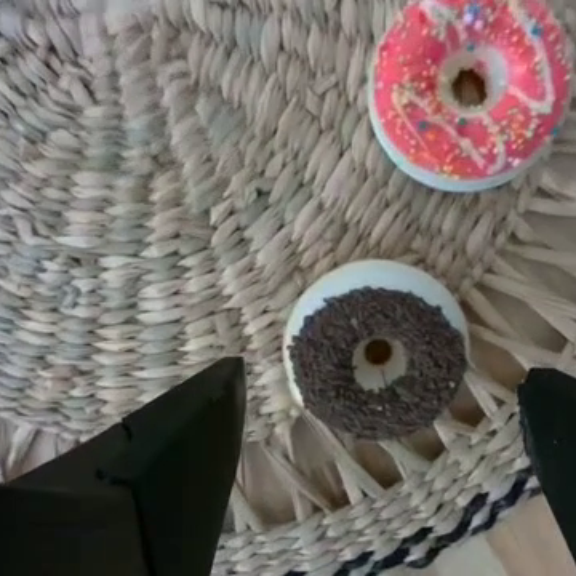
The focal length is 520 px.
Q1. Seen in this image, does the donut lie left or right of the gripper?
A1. Right.

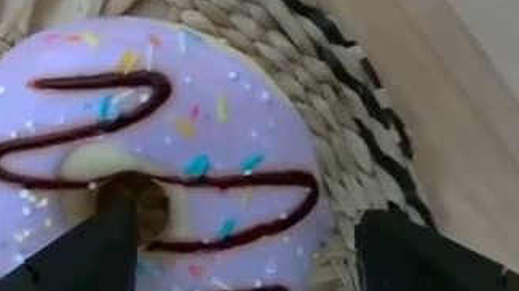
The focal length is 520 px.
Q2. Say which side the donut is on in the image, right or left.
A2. Left.

